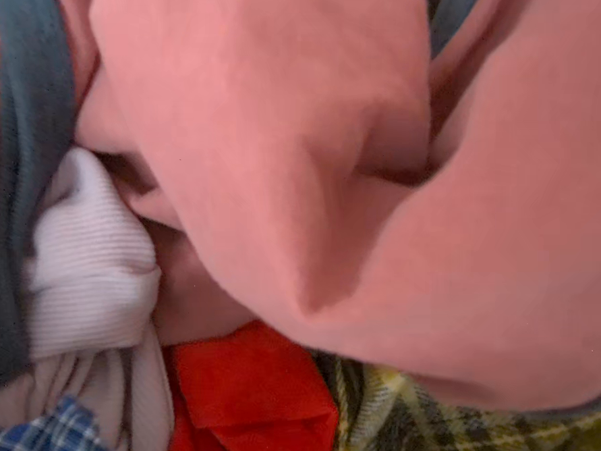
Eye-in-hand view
For my depth test, please say which of the surface at (255, 84) and the surface at (514, 437) is the farther object.
Answer: the surface at (514, 437)
For my depth test, please say which of the surface at (38, 323) and the surface at (144, 48) is the farther object.
Answer: the surface at (38, 323)
For my depth test, please say which of the surface at (187, 129) and the surface at (83, 63) is the farther object.
Answer: the surface at (83, 63)
Depth estimate for the surface at (201, 55), please.
Answer: 3.0 inches
Based on this photo, what's the distance between the surface at (255, 84) and the surface at (187, 129)?
Answer: 0.6 inches
Taking depth into account, what's the distance between the surface at (38, 323) and the surface at (83, 63)?
Answer: 2.6 inches
If I drew a straight line from the surface at (144, 48) to the surface at (514, 437), how long would it be?
Answer: 4.7 inches
